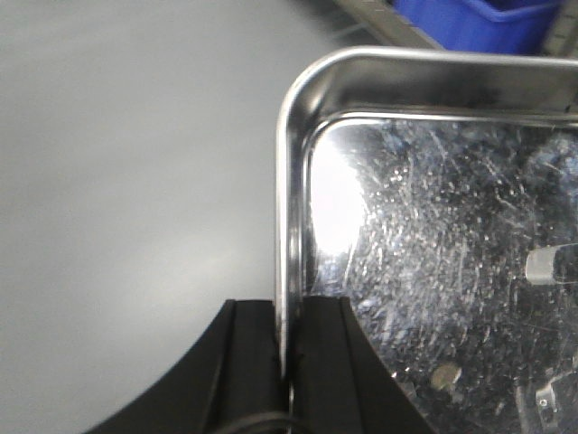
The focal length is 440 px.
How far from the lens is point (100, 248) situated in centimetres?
128.6

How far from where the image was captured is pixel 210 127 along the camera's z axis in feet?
4.87

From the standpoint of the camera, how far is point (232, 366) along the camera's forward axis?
0.309ft

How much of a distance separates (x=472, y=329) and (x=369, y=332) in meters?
0.03

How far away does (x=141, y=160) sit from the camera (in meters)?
1.42

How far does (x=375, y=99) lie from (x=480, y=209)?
0.05m

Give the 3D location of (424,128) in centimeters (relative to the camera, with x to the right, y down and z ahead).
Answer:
(5.3, -2.4, 16.5)

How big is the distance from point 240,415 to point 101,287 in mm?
1257

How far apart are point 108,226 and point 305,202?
127.5cm

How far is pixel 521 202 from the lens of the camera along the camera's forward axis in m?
0.16

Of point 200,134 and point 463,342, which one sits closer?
point 463,342

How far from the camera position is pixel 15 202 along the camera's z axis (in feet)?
4.42

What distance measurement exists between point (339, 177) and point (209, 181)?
4.175 ft

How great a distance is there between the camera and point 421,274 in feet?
0.50

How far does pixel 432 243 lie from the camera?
155 millimetres

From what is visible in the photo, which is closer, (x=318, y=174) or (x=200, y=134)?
(x=318, y=174)

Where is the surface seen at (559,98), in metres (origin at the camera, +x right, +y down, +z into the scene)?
(0.111, -0.038, 0.178)

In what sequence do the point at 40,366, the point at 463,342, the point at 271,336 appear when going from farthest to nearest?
1. the point at 40,366
2. the point at 463,342
3. the point at 271,336

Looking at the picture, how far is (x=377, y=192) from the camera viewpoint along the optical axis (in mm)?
155

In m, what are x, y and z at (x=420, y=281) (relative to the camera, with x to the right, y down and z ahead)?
(0.048, 0.030, 0.152)

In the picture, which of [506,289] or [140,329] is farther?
[140,329]

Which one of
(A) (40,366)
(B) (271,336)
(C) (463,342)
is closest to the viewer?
(B) (271,336)
